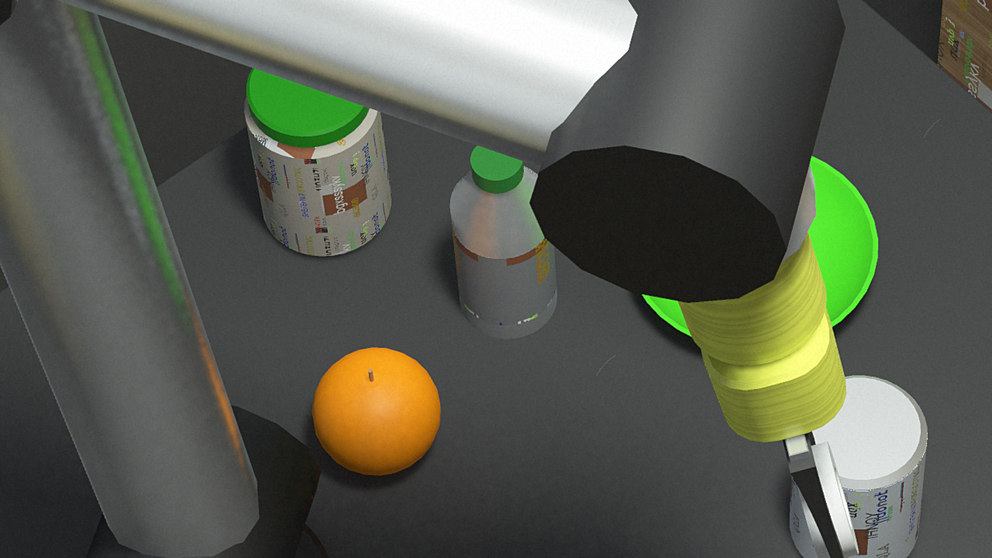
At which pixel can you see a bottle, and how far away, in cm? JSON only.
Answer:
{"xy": [501, 249], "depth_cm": 205.3}

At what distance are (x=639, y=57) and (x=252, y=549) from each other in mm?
556

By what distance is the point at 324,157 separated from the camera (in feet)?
6.831

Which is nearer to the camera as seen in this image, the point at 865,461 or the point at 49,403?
the point at 865,461

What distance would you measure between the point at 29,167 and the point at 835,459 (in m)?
0.547

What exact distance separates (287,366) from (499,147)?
67.2 centimetres

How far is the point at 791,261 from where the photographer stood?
1542mm

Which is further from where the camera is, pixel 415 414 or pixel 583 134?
pixel 415 414

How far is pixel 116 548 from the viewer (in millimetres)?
1901

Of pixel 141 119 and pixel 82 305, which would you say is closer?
pixel 82 305

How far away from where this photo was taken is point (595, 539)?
2.053 meters

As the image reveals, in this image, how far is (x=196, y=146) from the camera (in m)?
2.702

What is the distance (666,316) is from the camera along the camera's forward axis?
6.892 feet

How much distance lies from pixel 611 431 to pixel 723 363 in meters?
0.504

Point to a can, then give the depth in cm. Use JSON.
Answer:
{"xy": [873, 468], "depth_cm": 194.3}

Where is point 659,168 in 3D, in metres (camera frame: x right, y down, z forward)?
(0.066, -0.044, 1.423)

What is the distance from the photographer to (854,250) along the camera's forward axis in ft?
7.007

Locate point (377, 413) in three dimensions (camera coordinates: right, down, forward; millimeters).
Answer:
(-68, 77, 2032)

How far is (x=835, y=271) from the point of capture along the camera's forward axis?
2138 mm
